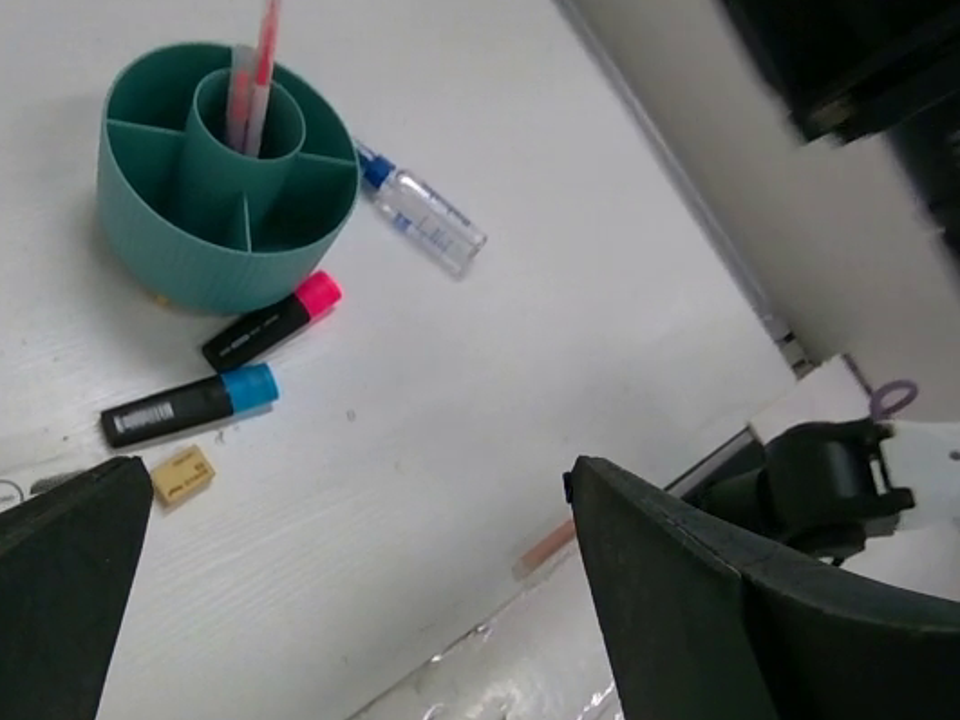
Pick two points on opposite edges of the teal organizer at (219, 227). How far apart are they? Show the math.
Actual size ≈ 14.1 cm
Edges: (102, 138), (341, 225)
Size in pixels = sqrt((341 - 102)^2 + (225 - 138)^2) = 254 px
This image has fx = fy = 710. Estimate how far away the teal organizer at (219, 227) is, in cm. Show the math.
Depth = focal length * actual size / size in pixels = 710 * 14.1 / 254 = 39.4 cm
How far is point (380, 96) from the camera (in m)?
0.601
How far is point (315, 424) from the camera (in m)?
0.463
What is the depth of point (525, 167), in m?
0.645
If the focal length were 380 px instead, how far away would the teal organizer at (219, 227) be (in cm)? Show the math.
Depth = focal length * actual size / size in pixels = 380 * 14.1 / 254 = 21.1 cm
